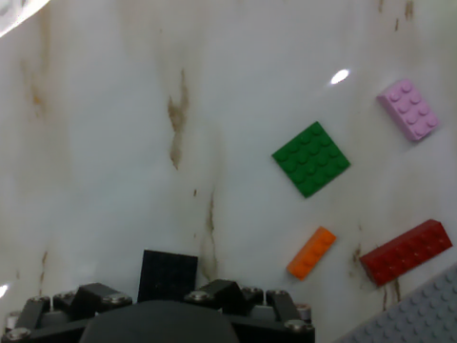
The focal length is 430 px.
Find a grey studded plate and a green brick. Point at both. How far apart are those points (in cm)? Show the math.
Grey studded plate: pixel (429, 310), depth ≈ 25.3 cm
Green brick: pixel (311, 159), depth ≈ 24.6 cm
Gap across the image ≈ 11.3 cm
Depth gap = 25.3 - 24.6 = 0.7 cm
Straight-line distance = √(gap across the image² + depth gap²) = √(11.3² + 0.7²) = 11.3 cm
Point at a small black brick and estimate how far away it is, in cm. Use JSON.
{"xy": [168, 274], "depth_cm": 24.6}
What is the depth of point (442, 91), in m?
0.25
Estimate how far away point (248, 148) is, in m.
0.25
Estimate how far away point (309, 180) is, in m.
0.25
